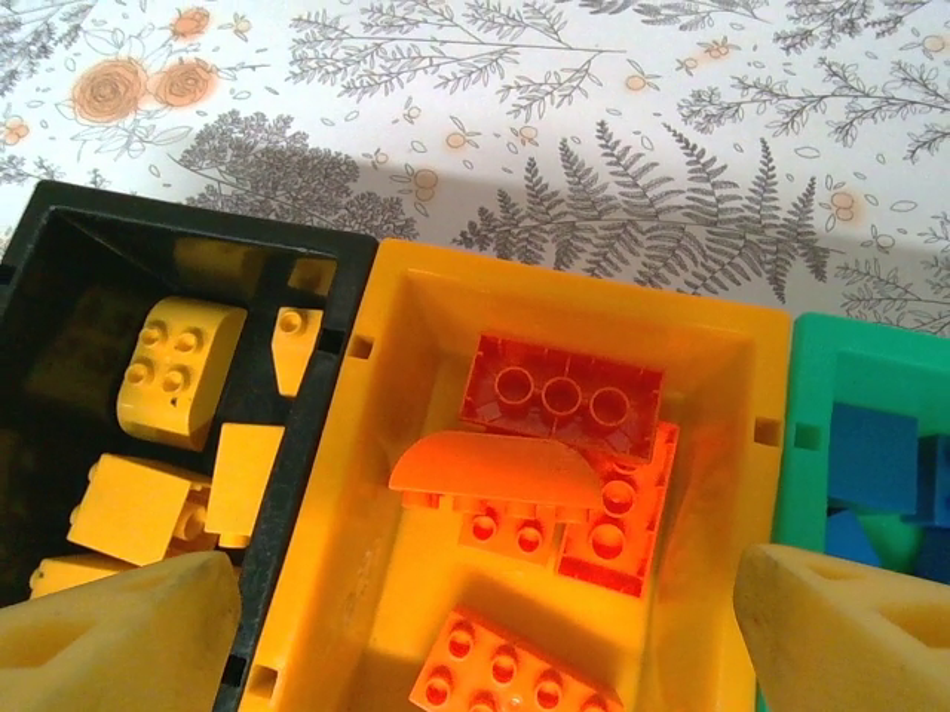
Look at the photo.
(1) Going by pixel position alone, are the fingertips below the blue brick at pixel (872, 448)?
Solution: Yes.
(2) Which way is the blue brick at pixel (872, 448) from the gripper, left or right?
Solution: right
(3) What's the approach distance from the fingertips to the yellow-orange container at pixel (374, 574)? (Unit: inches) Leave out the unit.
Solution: 3.2
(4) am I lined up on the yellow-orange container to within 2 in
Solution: No.
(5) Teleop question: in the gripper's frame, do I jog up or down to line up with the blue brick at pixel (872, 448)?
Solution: down
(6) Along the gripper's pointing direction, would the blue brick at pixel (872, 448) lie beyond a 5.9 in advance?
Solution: No.
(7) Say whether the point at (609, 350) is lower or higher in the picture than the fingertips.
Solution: Higher.
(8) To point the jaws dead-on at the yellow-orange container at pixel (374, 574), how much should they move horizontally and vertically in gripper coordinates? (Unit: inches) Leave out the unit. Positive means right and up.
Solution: (-1.5, -3.2)
